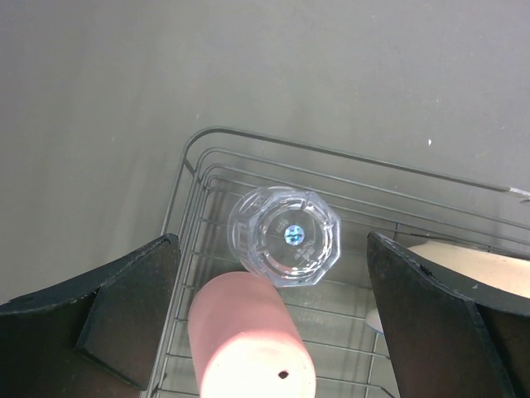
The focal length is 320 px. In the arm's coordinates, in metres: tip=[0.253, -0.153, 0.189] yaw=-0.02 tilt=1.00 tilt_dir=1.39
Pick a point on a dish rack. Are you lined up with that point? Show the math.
Dish rack: at (403, 202)
Spot straight below the gripper: (248, 239)
Offset right in the picture ≈ 0.192 m
Offset up in the picture ≈ 0.038 m
Picture right, in the arm's axes = (cos(yaw), sin(yaw)) = (cos(-0.02), sin(-0.02)) = (1.000, -0.020)
Picture up, in the arm's axes = (-sin(yaw), cos(yaw)) = (0.020, 1.000)
Move = offset right × picture right + offset up × picture up = 0.192 × (1.000, -0.020) + 0.038 × (0.020, 1.000) = (0.193, 0.034) m
Goal = tip + move = (0.253, -0.153) + (0.193, 0.034) = (0.446, -0.119) m
Distance to move = √(0.193² + 0.034²) = 0.196 m
Lined up (within 0.02 m)? 0.196 ≥ 0.02, so no
